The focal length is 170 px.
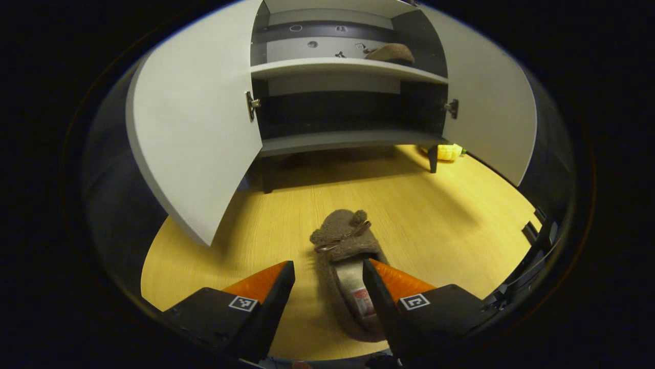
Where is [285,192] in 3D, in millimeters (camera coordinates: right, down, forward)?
(-97, 17, 379)

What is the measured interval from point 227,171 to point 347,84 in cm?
50.8

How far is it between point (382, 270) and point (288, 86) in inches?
23.01

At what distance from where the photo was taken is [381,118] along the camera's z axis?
0.513 m

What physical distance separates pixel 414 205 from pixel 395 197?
0.048m

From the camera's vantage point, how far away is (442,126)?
0.325 metres

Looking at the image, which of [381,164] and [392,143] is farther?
[381,164]

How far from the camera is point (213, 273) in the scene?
0.193 metres

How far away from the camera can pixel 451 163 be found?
0.448m

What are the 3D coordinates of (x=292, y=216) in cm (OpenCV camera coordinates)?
(-6.7, 6.8, 31.4)

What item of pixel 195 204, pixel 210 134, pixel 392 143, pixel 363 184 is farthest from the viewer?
pixel 363 184

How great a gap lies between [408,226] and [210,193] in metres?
0.308

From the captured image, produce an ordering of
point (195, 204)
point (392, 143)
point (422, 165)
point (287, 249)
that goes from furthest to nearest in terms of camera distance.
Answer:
point (422, 165) → point (392, 143) → point (287, 249) → point (195, 204)

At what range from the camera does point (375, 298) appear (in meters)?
0.090

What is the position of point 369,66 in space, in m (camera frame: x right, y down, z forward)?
(0.084, -0.265, 0.228)

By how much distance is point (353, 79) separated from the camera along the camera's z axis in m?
0.448

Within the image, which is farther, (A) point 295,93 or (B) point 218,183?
(A) point 295,93

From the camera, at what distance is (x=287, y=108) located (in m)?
0.482

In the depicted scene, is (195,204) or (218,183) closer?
(195,204)

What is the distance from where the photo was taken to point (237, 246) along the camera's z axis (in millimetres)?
250

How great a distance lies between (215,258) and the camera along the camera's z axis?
0.727ft

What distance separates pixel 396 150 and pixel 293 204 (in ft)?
1.365

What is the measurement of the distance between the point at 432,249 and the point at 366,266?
175 millimetres
